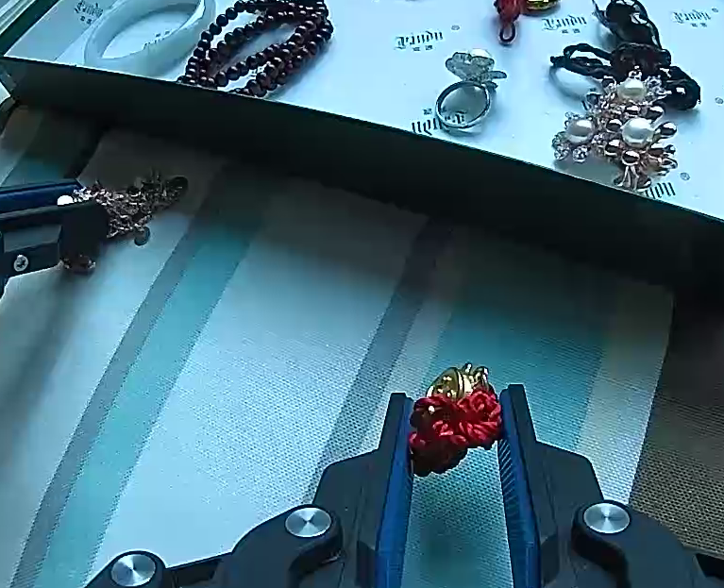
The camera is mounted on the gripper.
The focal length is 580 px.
Depth check: is the surface at column 336, row 574 in front of the surface at column 363, row 152 from the camera's point of view? Yes or no? -> Yes
Please report the distance between the lens and the surface at column 722, row 234. -> 11.4 centimeters
How far from the surface at column 360, row 486 is the surface at column 24, row 476? -> 12.6 centimeters
Check whether the surface at column 403, row 338 lies at a greater depth than the surface at column 360, row 486. Yes or no? -> Yes
Camera-to-surface at column 24, row 476 range? -> 15.4 centimeters
